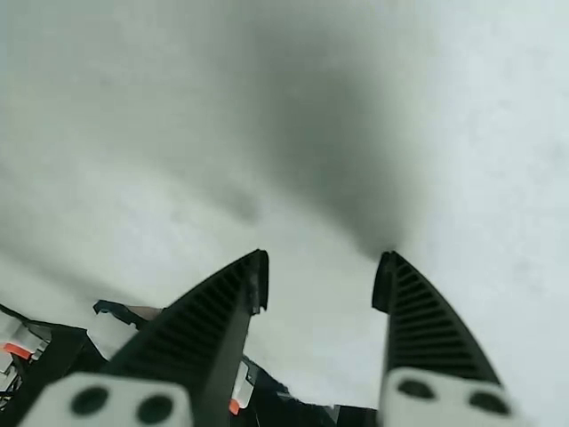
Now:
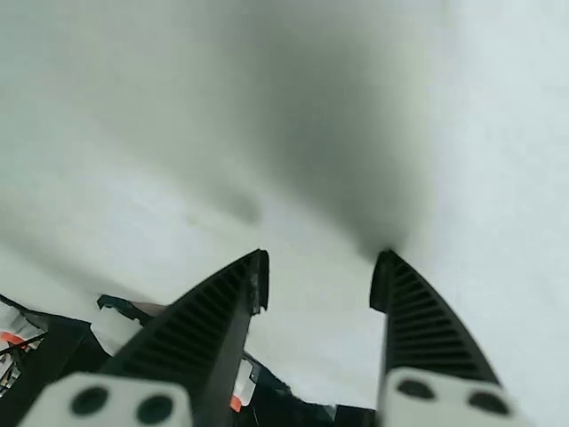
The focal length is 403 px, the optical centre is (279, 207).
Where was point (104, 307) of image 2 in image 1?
[100, 312]
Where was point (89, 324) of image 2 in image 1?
[85, 330]
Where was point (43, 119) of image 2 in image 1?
[24, 119]
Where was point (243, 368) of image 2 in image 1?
[240, 369]
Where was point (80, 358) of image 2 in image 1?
[81, 366]
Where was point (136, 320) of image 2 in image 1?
[132, 325]
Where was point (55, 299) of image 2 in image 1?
[54, 307]
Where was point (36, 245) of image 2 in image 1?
[31, 251]
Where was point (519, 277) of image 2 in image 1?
[495, 255]
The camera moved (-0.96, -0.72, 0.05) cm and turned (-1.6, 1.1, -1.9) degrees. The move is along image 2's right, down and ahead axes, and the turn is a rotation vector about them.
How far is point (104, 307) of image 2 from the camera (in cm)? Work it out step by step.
In image 1: (100, 312)
Lens distortion: small
Without the rotation = (100, 312) rotated by (1.6, -1.1, 1.9) degrees = (89, 295)
Shift in x = 89 − 104 = -15 px
Pixels from centre = 89 − 279 = -190 px
Depth = (focal length × move right − pixels from centre × move ahead) / shift = (403 × (-0.96) − (-190) × 0.05) / (-15) = (-386.88 − (-9.5)) / (-15) = -377.38 / (-15) = 25.2 cm
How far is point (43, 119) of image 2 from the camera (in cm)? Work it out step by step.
In image 1: (24, 119)
Lens distortion: small
Without the rotation = (24, 119) rotated by (1.6, -1.1, 1.9) degrees = (15, 97)
Shift in x = 15 − 43 = -28 px
Pixels from centre = 15 − 279 = -264 px
Depth = (focal length × move right − pixels from centre × move ahead) / shift = (403 × (-0.96) − (-264) × 0.05) / (-28) = (-386.88 − (-13.2)) / (-28) = -373.68 / (-28) = 13.3 cm
